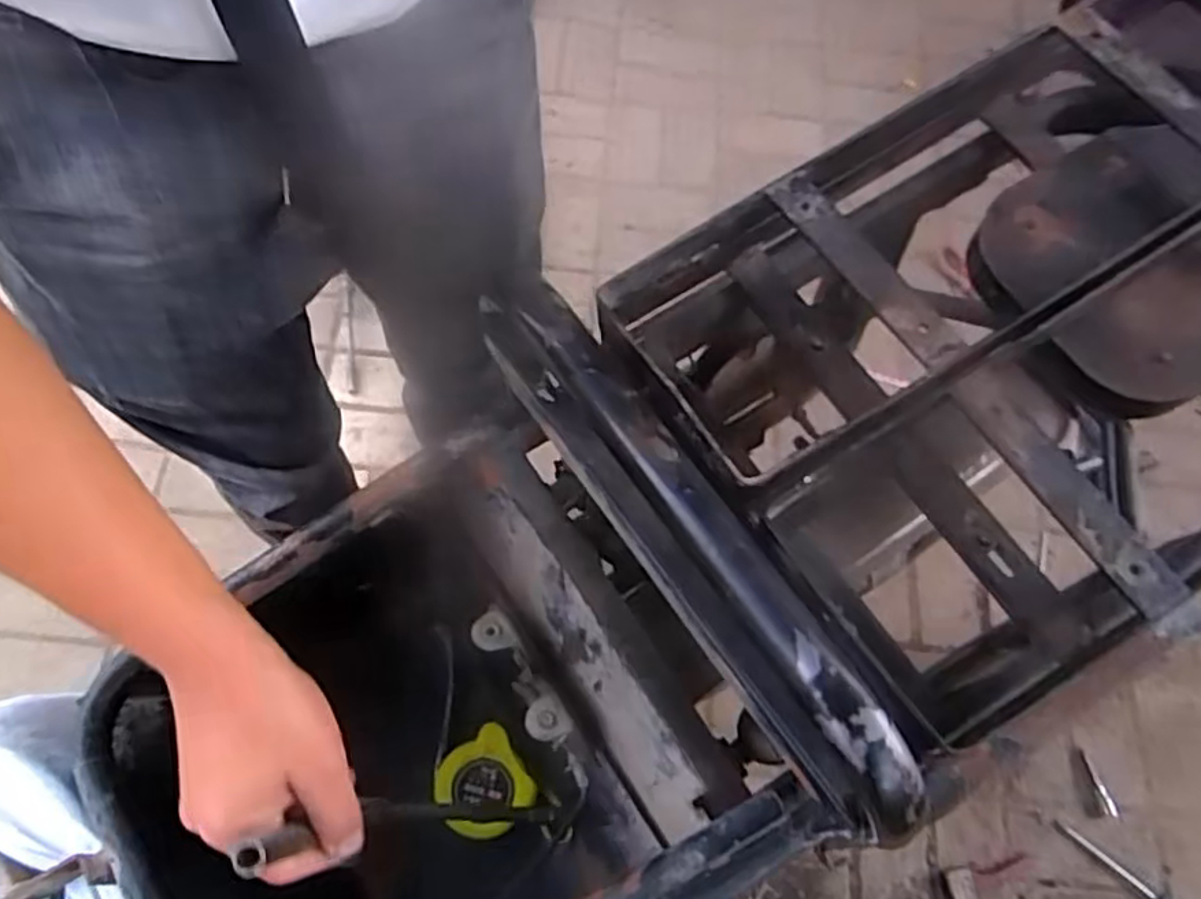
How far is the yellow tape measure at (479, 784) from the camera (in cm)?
60.5
